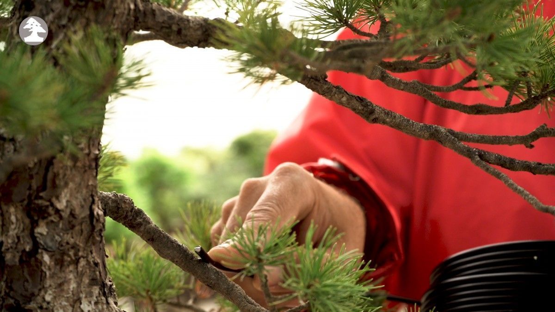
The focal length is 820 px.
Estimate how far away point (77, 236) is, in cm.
63.7
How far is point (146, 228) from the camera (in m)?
0.70
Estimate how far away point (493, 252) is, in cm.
85.6
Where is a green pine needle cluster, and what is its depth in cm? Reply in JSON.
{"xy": [307, 266], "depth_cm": 62.4}
